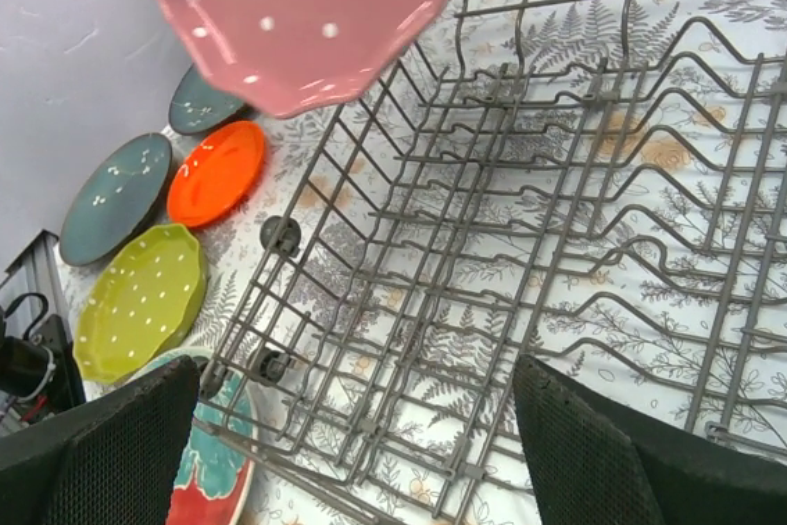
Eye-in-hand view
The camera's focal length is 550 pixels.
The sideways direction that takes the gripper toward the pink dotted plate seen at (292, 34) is left.
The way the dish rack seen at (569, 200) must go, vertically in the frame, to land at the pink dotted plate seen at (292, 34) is up.
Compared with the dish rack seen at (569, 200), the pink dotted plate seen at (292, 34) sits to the left in the photo.
